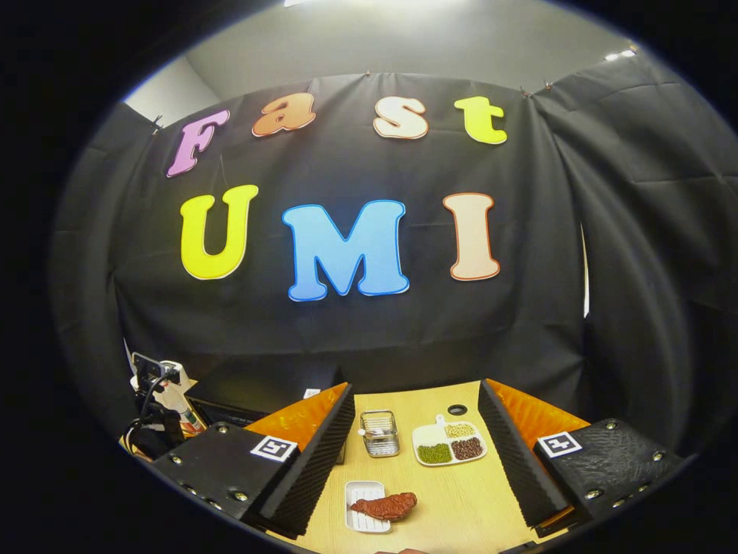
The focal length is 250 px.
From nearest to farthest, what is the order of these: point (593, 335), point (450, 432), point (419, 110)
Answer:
point (450, 432) → point (593, 335) → point (419, 110)

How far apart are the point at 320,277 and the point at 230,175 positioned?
51.0 centimetres

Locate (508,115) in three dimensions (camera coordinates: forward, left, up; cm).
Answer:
(63.8, -49.4, 72.1)

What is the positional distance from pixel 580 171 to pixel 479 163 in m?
0.361

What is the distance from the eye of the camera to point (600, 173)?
0.435 meters

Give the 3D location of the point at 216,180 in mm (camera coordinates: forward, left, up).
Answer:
(662, 539, 366)

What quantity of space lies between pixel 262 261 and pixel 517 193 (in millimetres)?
826

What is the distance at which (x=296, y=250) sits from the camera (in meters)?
0.680

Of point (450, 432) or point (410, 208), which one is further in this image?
point (410, 208)

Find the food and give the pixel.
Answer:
(384, 505)

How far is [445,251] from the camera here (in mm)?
670

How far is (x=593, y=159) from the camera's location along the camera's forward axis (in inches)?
17.35

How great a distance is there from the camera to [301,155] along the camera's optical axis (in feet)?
2.188

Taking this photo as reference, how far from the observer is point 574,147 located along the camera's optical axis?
501 millimetres

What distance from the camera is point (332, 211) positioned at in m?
0.675

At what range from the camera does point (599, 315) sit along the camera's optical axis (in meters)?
0.499

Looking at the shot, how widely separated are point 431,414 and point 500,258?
0.544 metres

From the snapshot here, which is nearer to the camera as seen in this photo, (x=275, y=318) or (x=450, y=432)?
(x=450, y=432)
